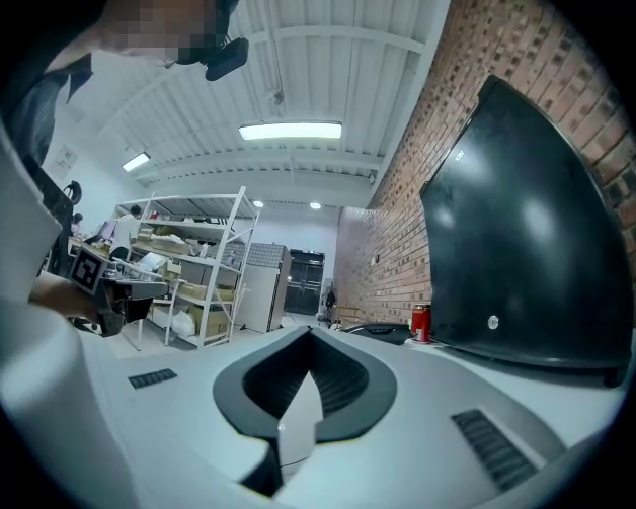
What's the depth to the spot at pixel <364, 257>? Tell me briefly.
Close to 240 cm.

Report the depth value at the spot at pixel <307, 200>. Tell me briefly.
Depth: 270 cm.

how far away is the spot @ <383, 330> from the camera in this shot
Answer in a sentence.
Its depth is about 35 cm.

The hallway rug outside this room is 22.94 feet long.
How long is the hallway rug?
22.94 feet

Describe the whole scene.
A wide fisheye view shows a workshop-like room with a white arched ceiling, a brick wall on the right and white metal shelves holding boxes. A large glossy black panel stands on a white surface at the right, with a red can beside it. A person leans in at the upper left, and part of a gripper device with a square black-and-white marker is visible below them.

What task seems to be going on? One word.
Gripping

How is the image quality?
It's a fairly clear fisheye view with dark corners, bright ceiling lights and a pixelated patch at the top.

